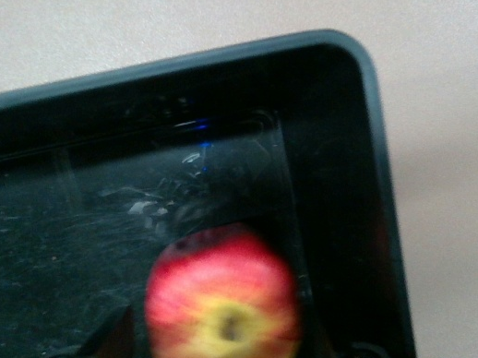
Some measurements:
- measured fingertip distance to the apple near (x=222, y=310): 40 millimetres
